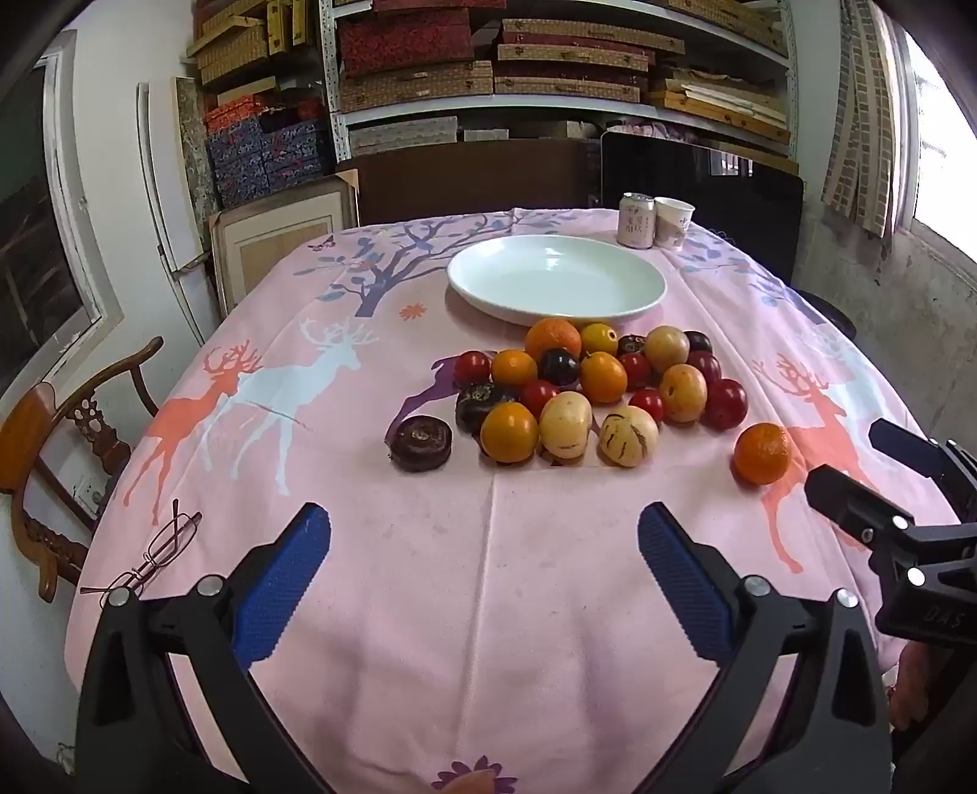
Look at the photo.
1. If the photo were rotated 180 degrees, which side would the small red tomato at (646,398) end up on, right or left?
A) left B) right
A)
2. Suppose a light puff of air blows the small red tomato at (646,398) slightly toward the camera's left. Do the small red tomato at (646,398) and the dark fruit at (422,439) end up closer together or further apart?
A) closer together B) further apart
A)
